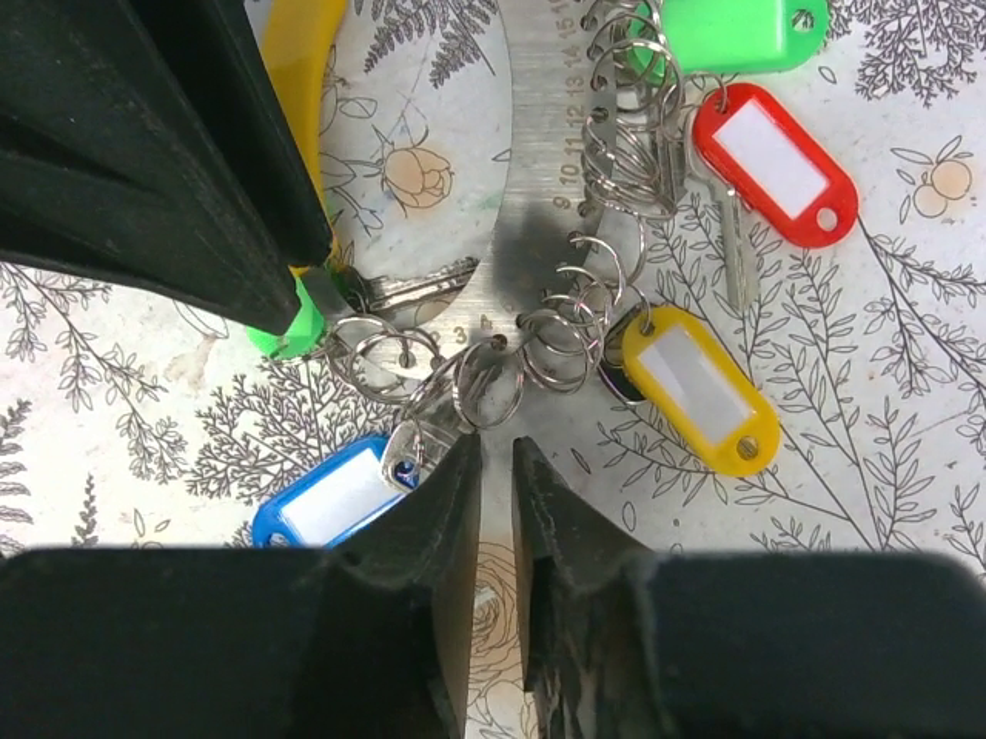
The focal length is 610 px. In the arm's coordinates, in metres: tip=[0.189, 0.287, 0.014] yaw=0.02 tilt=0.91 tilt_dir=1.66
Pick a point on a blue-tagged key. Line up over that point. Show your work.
Blue-tagged key: pixel (344, 493)
Spot straight below the gripper: (498, 448)
Gap right in the picture ≈ -0.040 m
Gap up in the picture ≈ -0.012 m
Picture right, in the arm's axes = (cos(yaw), sin(yaw)) = (cos(0.02), sin(0.02)) = (1.000, 0.020)
Picture up, in the arm's axes = (-sin(yaw), cos(yaw)) = (-0.020, 1.000)
Move = gap right · picture right + gap up · picture up = -0.040 · (1.000, 0.020) + (-0.012) · (-0.020, 1.000) = (-0.040, -0.013) m
New position = tip + move = (0.189, 0.287) + (-0.040, -0.013) = (0.149, 0.274) m
Distance to move = √((-0.040)² + (-0.013)²) = 0.042 m
Lined up already (within 0.02 m)? 0.042 ≥ 0.02, so no
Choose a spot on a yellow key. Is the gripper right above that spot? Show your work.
Yellow key: pixel (675, 362)
Spot straight below the gripper: (498, 448)
Gap right in the picture ≈ 0.044 m
Gap up in the picture ≈ 0.022 m
Picture right, in the arm's axes = (cos(yaw), sin(yaw)) = (cos(0.02), sin(0.02)) = (1.000, 0.020)
Picture up, in the arm's axes = (-sin(yaw), cos(yaw)) = (-0.020, 1.000)
Move = gap right · picture right + gap up · picture up = 0.044 · (1.000, 0.020) + 0.022 · (-0.020, 1.000) = (0.044, 0.023) m
New position = tip + move = (0.189, 0.287) + (0.044, 0.023) = (0.233, 0.310) m
Distance to move = √(0.044² + 0.023²) = 0.050 m
Lined up (within 0.02 m)? 0.050 ≥ 0.02, so no
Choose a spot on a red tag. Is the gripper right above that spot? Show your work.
Red tag: pixel (747, 137)
Spot straight below the gripper: (498, 448)
Gap right in the picture ≈ 0.064 m
Gap up in the picture ≈ 0.079 m
Picture right, in the arm's axes = (cos(yaw), sin(yaw)) = (cos(0.02), sin(0.02)) = (1.000, 0.020)
Picture up, in the arm's axes = (-sin(yaw), cos(yaw)) = (-0.020, 1.000)
Move = gap right · picture right + gap up · picture up = 0.064 · (1.000, 0.020) + 0.079 · (-0.020, 1.000) = (0.062, 0.080) m
New position = tip + move = (0.189, 0.287) + (0.062, 0.080) = (0.251, 0.367) m
Distance to move = √(0.062² + 0.080²) = 0.101 m
Lined up (within 0.02 m)? 0.101 ≥ 0.02, so no
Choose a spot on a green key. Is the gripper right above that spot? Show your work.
Green key: pixel (720, 37)
Spot straight below the gripper: (498, 448)
Gap right in the picture ≈ 0.056 m
Gap up in the picture ≈ 0.102 m
Picture right, in the arm's axes = (cos(yaw), sin(yaw)) = (cos(0.02), sin(0.02)) = (1.000, 0.020)
Picture up, in the arm's axes = (-sin(yaw), cos(yaw)) = (-0.020, 1.000)
Move = gap right · picture right + gap up · picture up = 0.056 · (1.000, 0.020) + 0.102 · (-0.020, 1.000) = (0.054, 0.103) m
New position = tip + move = (0.189, 0.287) + (0.054, 0.103) = (0.243, 0.390) m
Distance to move = √(0.054² + 0.103²) = 0.116 m
Lined up (within 0.02 m)? 0.116 ≥ 0.02, so no
